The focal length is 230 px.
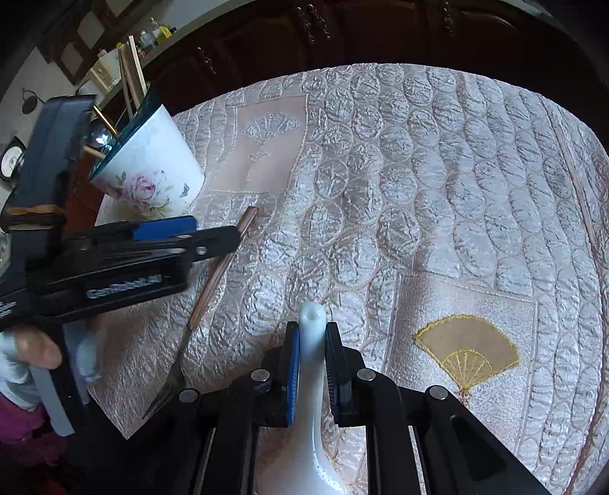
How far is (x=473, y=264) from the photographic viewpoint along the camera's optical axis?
0.403 ft

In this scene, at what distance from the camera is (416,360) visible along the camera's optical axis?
0.11m

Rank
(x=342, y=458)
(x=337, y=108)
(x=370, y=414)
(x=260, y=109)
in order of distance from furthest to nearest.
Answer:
(x=260, y=109) > (x=337, y=108) > (x=342, y=458) > (x=370, y=414)

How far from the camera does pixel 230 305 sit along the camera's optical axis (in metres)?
0.16

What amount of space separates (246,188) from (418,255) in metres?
0.17

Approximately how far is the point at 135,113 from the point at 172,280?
177mm

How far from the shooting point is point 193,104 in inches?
29.75

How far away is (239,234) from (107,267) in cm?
9.7

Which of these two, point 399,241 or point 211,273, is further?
point 211,273

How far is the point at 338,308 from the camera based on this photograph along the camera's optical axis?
0.457 ft

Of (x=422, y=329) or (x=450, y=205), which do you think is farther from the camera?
(x=450, y=205)

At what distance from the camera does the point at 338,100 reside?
0.636ft

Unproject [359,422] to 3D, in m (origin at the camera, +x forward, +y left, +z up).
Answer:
(0.067, -0.018, -0.051)

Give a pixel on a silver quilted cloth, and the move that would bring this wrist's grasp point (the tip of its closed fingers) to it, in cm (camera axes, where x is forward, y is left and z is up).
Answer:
(438,171), offset (2.8, -10.6, 11.7)

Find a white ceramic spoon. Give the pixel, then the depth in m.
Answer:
(310,400), 0.109 m

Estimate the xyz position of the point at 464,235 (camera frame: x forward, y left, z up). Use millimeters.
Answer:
(133, -108, 24)

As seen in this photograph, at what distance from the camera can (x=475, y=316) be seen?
110 millimetres

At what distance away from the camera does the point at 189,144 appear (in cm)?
27.6

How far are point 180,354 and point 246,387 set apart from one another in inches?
4.78
